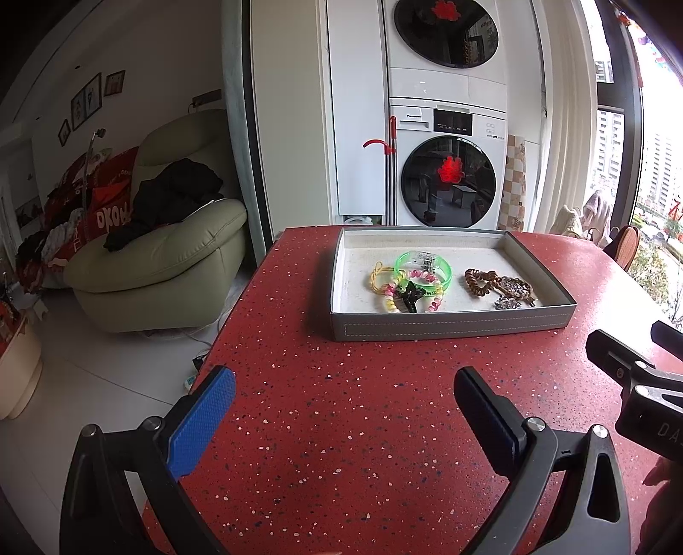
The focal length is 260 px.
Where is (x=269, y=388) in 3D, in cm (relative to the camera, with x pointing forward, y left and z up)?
(21.7, 6.7, -8.6)

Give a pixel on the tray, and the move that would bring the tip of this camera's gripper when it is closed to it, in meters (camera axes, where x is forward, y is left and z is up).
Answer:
[453,331], offset (0.111, -0.107, -0.004)

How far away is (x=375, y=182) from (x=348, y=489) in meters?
1.268

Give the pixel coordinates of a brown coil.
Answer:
(480, 282)

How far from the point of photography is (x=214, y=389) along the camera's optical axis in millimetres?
89

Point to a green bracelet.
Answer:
(427, 267)

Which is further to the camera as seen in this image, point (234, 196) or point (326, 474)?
point (234, 196)

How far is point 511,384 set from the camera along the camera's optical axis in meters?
0.193

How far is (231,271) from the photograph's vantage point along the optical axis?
95.2 centimetres

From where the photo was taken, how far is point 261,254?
1153 millimetres

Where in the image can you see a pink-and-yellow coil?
(391, 296)

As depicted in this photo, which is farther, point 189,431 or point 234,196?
point 234,196

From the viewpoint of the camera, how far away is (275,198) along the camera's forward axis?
0.978 meters

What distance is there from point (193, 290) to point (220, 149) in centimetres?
81.4

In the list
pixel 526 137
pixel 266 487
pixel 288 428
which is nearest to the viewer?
pixel 266 487

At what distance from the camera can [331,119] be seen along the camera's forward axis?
3.298 feet

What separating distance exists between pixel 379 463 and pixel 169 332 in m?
1.251

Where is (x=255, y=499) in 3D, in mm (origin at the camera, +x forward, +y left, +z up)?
(133, 62, -144)

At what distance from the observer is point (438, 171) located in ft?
3.621

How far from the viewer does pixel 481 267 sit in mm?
352

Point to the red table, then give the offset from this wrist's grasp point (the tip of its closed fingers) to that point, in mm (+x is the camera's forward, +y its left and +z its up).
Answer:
(342, 427), offset (51, 1, -68)

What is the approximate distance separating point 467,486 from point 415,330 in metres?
0.150
